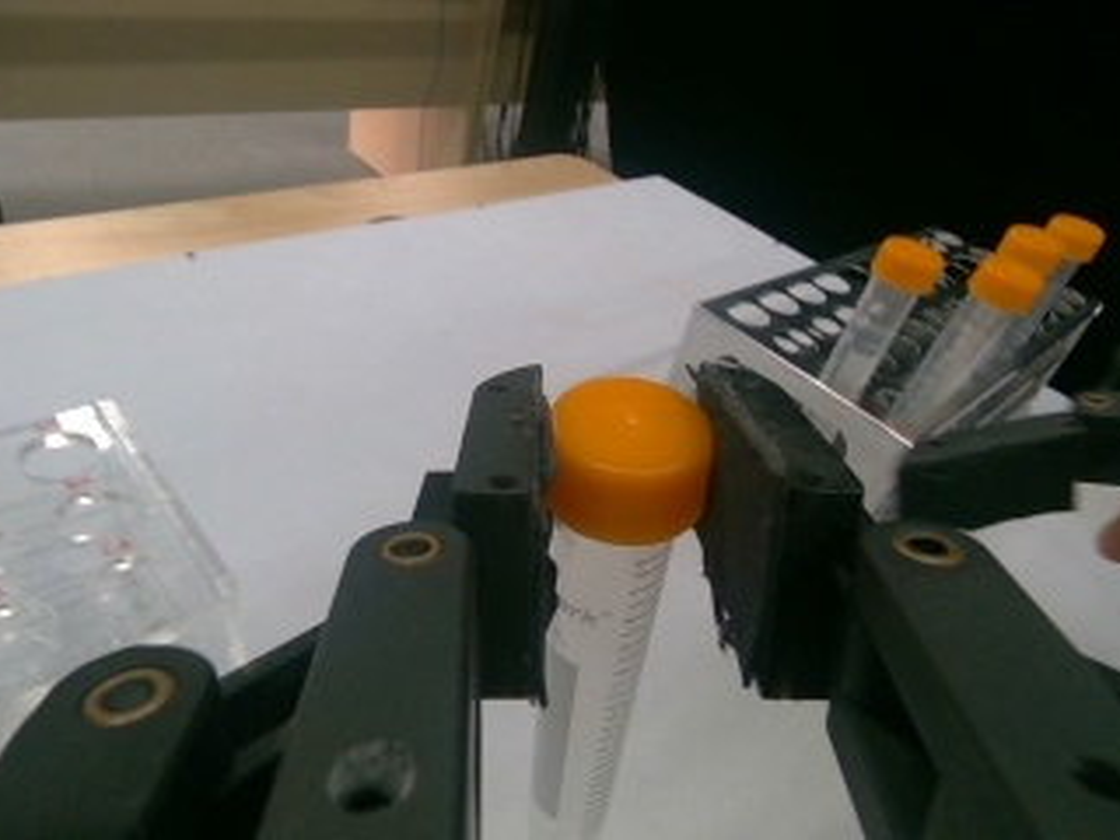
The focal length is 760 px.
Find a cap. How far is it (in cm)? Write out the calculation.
Position in the image: (904, 260)
Endpoints: (878, 249), (935, 277)
Span in the image = sqrt((935 - 878)^2 + (277 - 249)^2) = 64 px
Physical span ≈ 2.1 cm
Depth = focal length * physical span / span in the image = 760 * 2.1 / 64 = 24.9 cm
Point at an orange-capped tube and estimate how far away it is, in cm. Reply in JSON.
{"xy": [631, 432], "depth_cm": 10.1}
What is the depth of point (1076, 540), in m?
0.360
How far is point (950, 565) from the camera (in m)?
0.070
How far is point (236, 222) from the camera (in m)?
0.483
